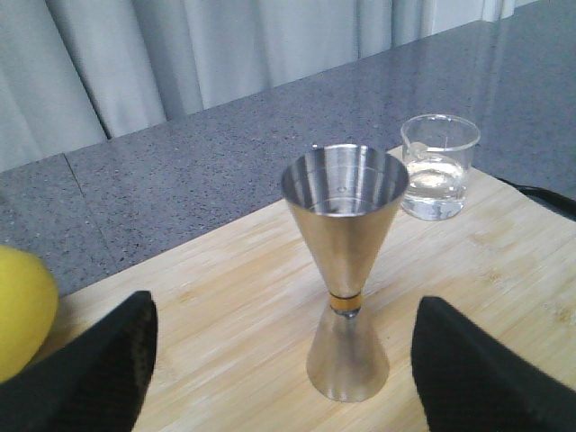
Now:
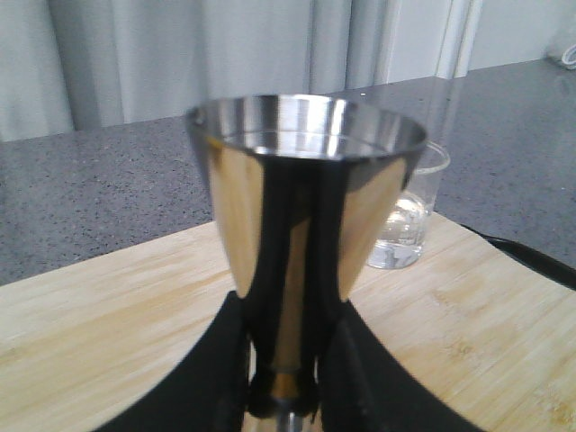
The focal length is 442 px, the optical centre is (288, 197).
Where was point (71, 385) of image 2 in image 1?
[230, 311]
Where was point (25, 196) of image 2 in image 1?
[150, 182]
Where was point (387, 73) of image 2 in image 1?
[432, 23]
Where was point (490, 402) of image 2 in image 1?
[511, 310]
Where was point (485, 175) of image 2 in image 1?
[525, 126]
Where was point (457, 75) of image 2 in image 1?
[504, 15]
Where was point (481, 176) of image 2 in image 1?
[520, 127]
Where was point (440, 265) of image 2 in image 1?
[478, 214]
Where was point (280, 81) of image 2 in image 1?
[331, 49]
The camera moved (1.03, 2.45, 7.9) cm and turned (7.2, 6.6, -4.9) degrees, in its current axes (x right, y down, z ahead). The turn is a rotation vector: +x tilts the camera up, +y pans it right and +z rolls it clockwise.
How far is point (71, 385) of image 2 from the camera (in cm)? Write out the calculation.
Match in image 1: (230, 311)
Lens distortion: small
Corrected for the turn = (230, 311) rotated by (-7.2, -6.6, 4.9) degrees = (161, 368)
Disparity in x = 161 − 71 = 90 px
Pixels from centre = 161 − 288 = -127 px
Depth = (focal length × move right − pixels from centre × move ahead) / disparity = (442 × 1.03 − (-127) × 7.9) / 90 = (455.26 − (-1003.3)) / 90 = 1458.56 / 90 = 16.2 cm
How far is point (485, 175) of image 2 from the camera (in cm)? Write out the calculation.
Match in image 1: (525, 126)
Lens distortion: small
Corrected for the turn = (525, 126) rotated by (-7.2, -6.6, 4.9) degrees = (464, 201)
Disparity in y = 201 − 175 = 26 px
Pixels from centre = 201 − 197 = 4 px
Depth = (focal length × move down − pixels from centre × move ahead) / disparity = (442 × 2.45 − 4 × 7.9) / 26 = (1082.9 − 31.6) / 26 = 1051.3 / 26 = 40.4 cm
